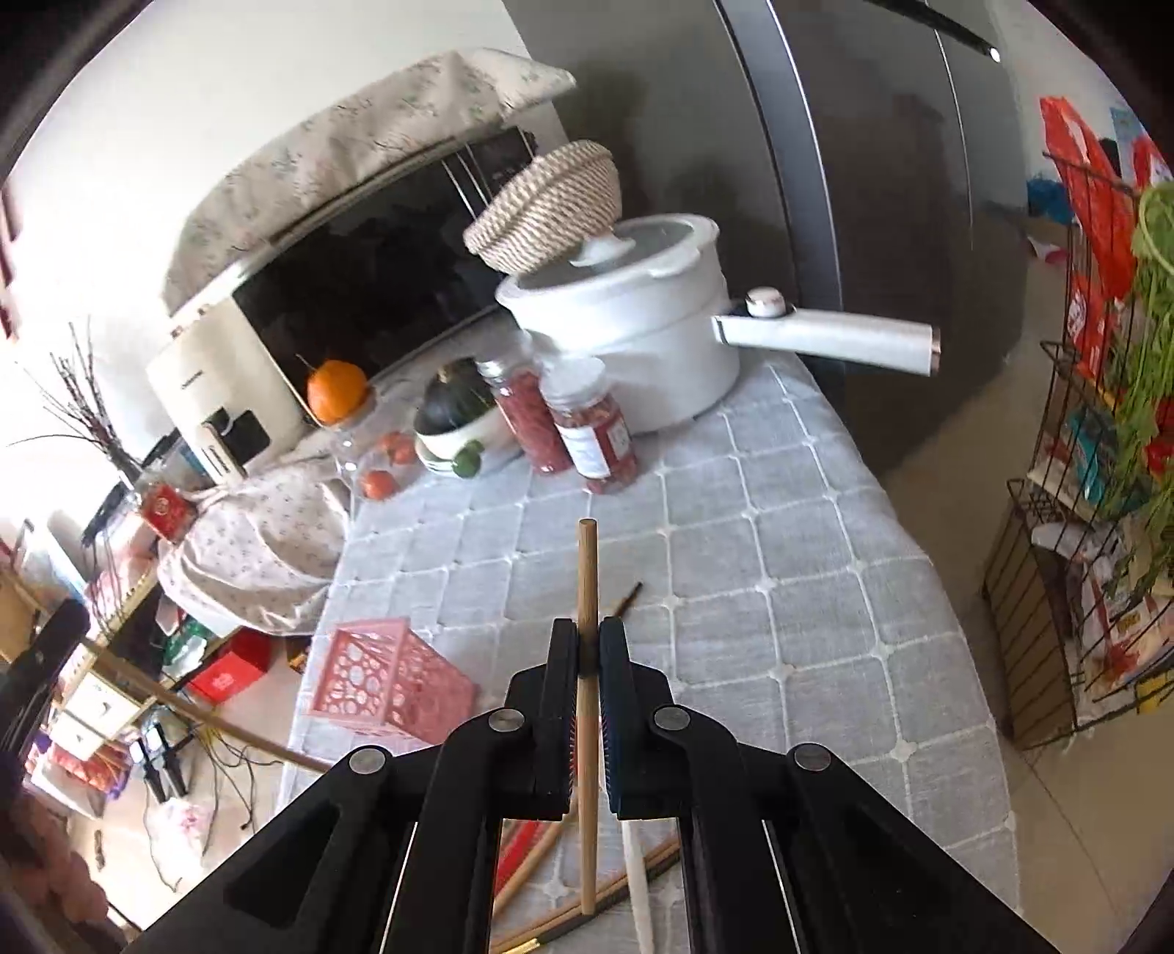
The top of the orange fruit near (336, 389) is 7.5 inches above the table.
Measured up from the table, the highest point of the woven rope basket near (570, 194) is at 11.1 inches.
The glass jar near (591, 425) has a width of 2.2 inches.
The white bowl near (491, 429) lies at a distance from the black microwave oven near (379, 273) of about 11.4 inches.
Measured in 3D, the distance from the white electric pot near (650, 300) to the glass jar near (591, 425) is 4.7 inches.
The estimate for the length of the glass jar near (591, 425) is 5.0 inches.
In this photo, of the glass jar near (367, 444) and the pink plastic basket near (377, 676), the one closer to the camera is the pink plastic basket.
